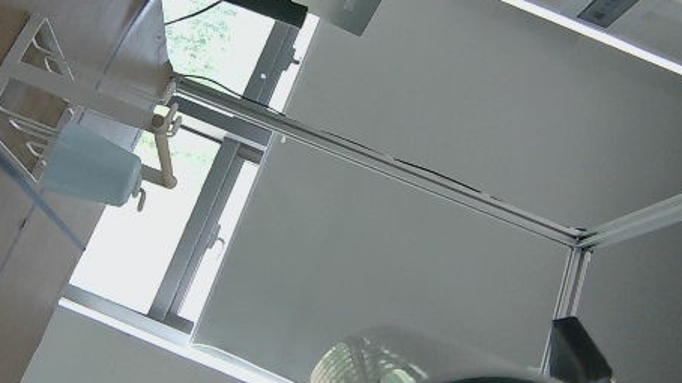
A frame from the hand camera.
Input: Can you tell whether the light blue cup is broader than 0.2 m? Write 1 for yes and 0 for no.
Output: 0
